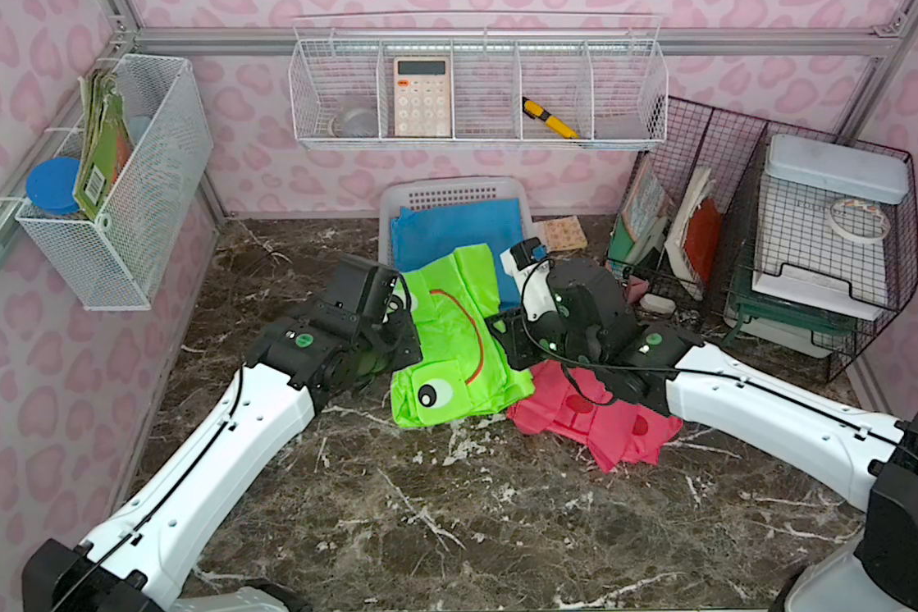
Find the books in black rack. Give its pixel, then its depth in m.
(694, 242), 1.076 m
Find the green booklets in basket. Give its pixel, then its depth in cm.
(108, 138), 74.3 cm
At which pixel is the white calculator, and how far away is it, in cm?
(422, 102), 95.9 cm
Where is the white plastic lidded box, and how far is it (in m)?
(814, 238), 0.907 m
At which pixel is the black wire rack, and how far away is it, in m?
(797, 247), 0.898 m
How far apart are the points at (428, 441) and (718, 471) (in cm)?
42.9
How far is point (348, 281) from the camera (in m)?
0.597
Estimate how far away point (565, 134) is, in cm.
97.6
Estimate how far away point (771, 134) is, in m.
1.028
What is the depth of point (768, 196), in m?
0.982
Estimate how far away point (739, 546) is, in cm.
83.0
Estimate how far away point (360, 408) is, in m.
0.968
